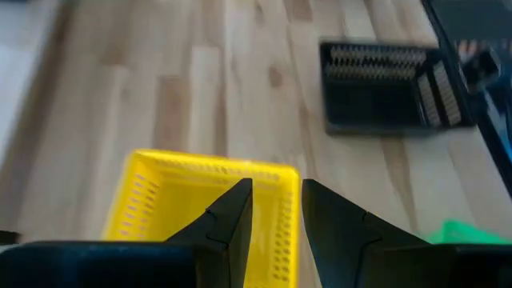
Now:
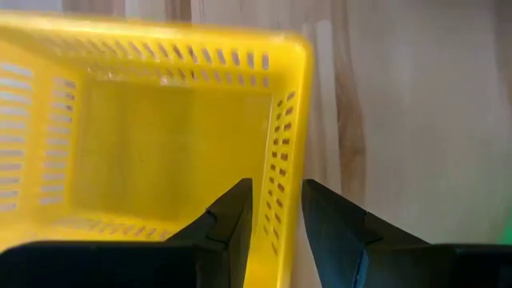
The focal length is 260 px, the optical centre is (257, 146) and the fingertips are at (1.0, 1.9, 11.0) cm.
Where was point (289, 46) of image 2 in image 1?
[287, 169]
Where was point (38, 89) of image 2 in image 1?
[144, 186]
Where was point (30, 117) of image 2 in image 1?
[137, 203]
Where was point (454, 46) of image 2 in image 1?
[368, 172]
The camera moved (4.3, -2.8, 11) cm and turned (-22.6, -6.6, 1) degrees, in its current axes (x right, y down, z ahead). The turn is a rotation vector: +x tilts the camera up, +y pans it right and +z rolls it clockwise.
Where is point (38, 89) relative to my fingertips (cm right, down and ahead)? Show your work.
Match in image 1: (144, 186)
Lens distortion: small
With the camera's turn undone = (144, 186) rotated by (22.6, 6.6, -1) degrees = (177, 84)
Parallax in x = 177 - 38 = 139 px
Pixels from centre = 177 - 257 = -80 px
Depth = (focal length × move right - pixels from centre × move ahead) / parallax = (260 × 4.3 - (-80) × 11) / 139 = (1118 - (-880)) / 139 = 1998 / 139 = 14.4 cm
Right of the camera ≈ -12.4 cm
Down from the camera ≈ -3.2 cm
Offset = (right, down, depth) - fingertips = (-12.4, -3.2, 14.4) - (1.0, 1.9, 11.0) = (-13.4, -5.1, 3.4) cm
Would the fingertips close on that exact spot? no
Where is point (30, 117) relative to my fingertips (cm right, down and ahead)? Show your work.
Match in image 1: (137, 203)
Lens distortion: small
With the camera's turn undone = (137, 203) rotated by (22.6, 6.6, -1) degrees = (173, 100)
Parallax in x = 173 - 30 = 143 px
Pixels from centre = 173 - 257 = -84 px
Depth = (focal length × move right - pixels from centre × move ahead) / parallax = (260 × 4.3 - (-84) × 11) / 143 = (1118 - (-924)) / 143 = 2042 / 143 = 14.3 cm
Right of the camera ≈ -12.7 cm
Down from the camera ≈ -1.6 cm
Offset = (right, down, depth) - fingertips = (-12.7, -1.6, 14.3) - (1.0, 1.9, 11.0) = (-13.7, -3.5, 3.3) cm
Would the fingertips close on that exact spot? no
